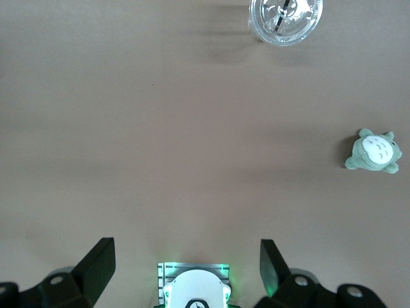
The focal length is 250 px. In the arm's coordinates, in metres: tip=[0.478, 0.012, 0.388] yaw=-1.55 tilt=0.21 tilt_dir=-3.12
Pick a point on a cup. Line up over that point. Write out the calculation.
Cup: at (286, 19)
Where the gripper would land: (199, 124)
Error right in the image: about 0.130 m
Error up in the image: about 0.177 m
Image right, in the arm's axes = (cos(yaw), sin(yaw)) = (cos(-1.55), sin(-1.55)) = (0.021, -1.000)
Image up, in the arm's axes = (-sin(yaw), cos(yaw)) = (1.000, 0.021)
Move = error right * image right + error up * image up = 0.130 * (0.021, -1.000) + 0.177 * (1.000, 0.021) = (0.180, -0.126) m
Target = tip + move = (0.478, 0.012) + (0.180, -0.126) = (0.658, -0.114) m
Length of the move = sqrt(0.180^2 + (-0.126)^2) = 0.220 m
Already lined up (within 0.02 m)? 0.220 >= 0.02, so no
